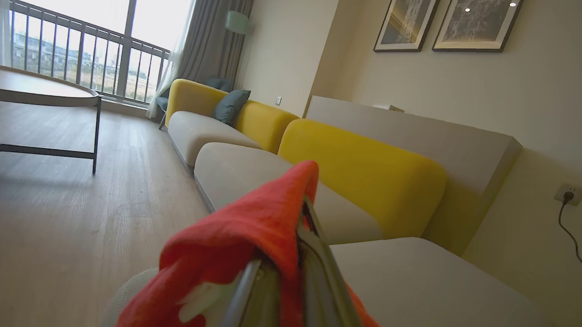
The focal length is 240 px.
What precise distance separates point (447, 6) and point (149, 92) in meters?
3.413

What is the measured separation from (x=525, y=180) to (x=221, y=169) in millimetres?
1470

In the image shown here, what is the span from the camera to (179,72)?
309.0 cm

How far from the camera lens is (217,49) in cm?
323.6

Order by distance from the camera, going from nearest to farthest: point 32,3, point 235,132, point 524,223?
point 524,223
point 235,132
point 32,3

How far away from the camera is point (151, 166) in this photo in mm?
1726

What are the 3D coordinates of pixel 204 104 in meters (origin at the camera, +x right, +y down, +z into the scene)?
(-0.962, -0.656, 2.634)

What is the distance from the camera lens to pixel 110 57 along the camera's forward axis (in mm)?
2852

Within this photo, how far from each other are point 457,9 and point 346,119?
98.1 cm

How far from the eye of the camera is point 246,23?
321.3 centimetres

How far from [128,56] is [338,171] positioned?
315.4cm

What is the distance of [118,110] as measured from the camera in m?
2.930

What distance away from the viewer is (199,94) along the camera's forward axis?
2.584 m

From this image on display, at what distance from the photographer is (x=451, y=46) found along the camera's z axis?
1.484 meters

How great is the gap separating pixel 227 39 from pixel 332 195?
3.041 meters

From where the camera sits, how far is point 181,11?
302.1cm

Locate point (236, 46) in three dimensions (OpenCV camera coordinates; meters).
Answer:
(-0.780, -1.668, 3.356)

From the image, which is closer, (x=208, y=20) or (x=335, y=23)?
(x=335, y=23)

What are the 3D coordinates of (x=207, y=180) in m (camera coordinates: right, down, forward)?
(-0.465, 0.093, 1.323)

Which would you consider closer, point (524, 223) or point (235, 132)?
point (524, 223)

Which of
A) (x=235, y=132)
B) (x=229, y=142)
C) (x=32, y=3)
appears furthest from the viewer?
(x=32, y=3)

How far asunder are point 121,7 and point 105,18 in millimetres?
226
